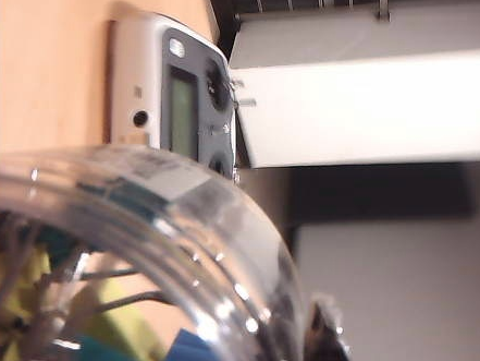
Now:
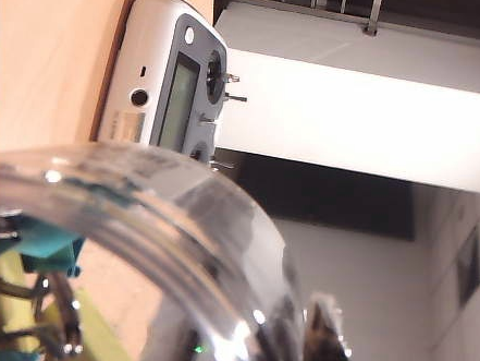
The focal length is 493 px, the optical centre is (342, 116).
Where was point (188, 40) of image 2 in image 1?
[179, 53]
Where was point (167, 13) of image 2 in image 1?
[149, 30]
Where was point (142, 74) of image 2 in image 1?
[138, 96]
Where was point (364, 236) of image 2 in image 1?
[423, 223]
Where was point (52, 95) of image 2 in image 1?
[48, 132]
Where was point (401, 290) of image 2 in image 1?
[472, 269]
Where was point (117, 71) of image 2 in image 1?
[113, 98]
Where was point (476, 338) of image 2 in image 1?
out of view
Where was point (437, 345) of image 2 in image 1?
out of view
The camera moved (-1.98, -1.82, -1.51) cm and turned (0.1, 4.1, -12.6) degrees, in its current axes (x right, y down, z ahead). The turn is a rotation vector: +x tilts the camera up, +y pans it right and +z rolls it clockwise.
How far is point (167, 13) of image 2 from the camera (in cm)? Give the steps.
In image 1: (149, 30)
Lens distortion: small
Without the rotation = (149, 30) rotated by (-0.1, -4.1, 12.6) degrees = (132, -17)
Parallax in x = 132 − 167 = -35 px
Pixels from centre = 132 − 342 = -210 px
Depth = (focal length × move right − pixels from centre × move ahead) / parallax = (493 × (-1.98) − (-210) × (-1.51)) / (-35) = (-976.14 − 317.1) / (-35) = -1293.24 / (-35) = 36.9 cm
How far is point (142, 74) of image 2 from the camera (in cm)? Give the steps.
In image 1: (138, 96)
Lens distortion: small
Without the rotation = (138, 96) rotated by (-0.1, -4.1, 12.6) degrees = (105, 47)
Parallax in x = 105 − 142 = -37 px
Pixels from centre = 105 − 342 = -237 px
Depth = (focal length × move right − pixels from centre × move ahead) / parallax = (493 × (-1.98) − (-237) × (-1.51)) / (-37) = (-976.14 − 357.87) / (-37) = -1334.01 / (-37) = 36.1 cm
